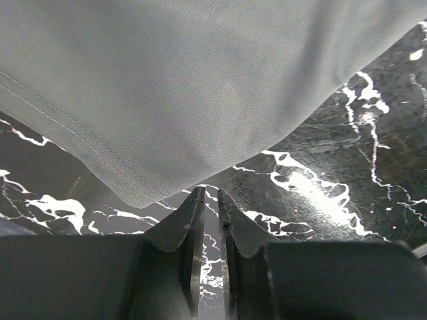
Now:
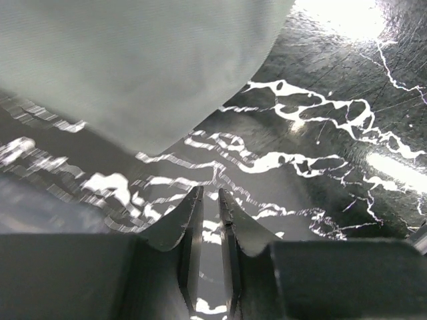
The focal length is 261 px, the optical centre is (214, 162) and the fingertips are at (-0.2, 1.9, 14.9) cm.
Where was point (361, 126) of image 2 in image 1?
[336, 204]
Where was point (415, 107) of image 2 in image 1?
[380, 199]
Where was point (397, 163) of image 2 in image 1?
[350, 236]
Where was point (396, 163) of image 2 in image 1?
[349, 236]
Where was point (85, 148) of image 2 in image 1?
[42, 166]
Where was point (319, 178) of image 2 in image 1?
[285, 238]
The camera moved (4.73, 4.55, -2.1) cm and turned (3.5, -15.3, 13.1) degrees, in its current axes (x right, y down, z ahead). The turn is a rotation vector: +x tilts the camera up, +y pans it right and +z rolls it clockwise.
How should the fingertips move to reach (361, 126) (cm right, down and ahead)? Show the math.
Same point in image 1: (336, 204)
Lens distortion: small
With the camera's turn undone = (336, 204) rotated by (-3.5, 15.3, -13.1) degrees = (447, 186)
Parallax in x = 447 - 361 = 86 px
Pixels from centre = 447 - 214 = 233 px
Depth = (focal length * move right - pixels from centre * move ahead) / parallax = (261 * 4.73 - 233 * (-2.1)) / 86 = (1234.53 - (-489.3)) / 86 = 1723.83 / 86 = 20.0 cm
Right of the camera = (x - centre x) * depth / focal length = (361 - 214) * 20.0 / 261 = 11.3 cm
Down from the camera = (y - centre y) * depth / focal length = (126 - 162) * 20.0 / 261 = -2.8 cm
From the fingertips = (right, down, depth) - fingertips = (11.3, -2.8, 20.0) - (-0.2, 1.9, 14.9) = (11.5, -4.7, 5.1) cm
Would the fingertips close on that exact spot? no
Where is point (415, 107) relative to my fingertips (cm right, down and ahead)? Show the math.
Same point in image 1: (380, 199)
Lens distortion: small
With the camera's turn undone = (380, 199) rotated by (-3.5, 15.3, -13.1) degrees = (511, 169)
Parallax in x = 511 - 415 = 96 px
Pixels from centre = 511 - 214 = 297 px
Depth = (focal length * move right - pixels from centre * move ahead) / parallax = (261 * 4.73 - 297 * (-2.1)) / 96 = (1234.53 - (-623.7)) / 96 = 1858.23 / 96 = 19.4 cm
Right of the camera ≈ 15.2 cm
Down from the camera ≈ -4.1 cm
From the fingertips = (right, down, depth) - fingertips = (15.2, -4.1, 19.4) - (-0.2, 1.9, 14.9) = (15.4, -6.0, 4.5) cm
Would the fingertips close on that exact spot? no
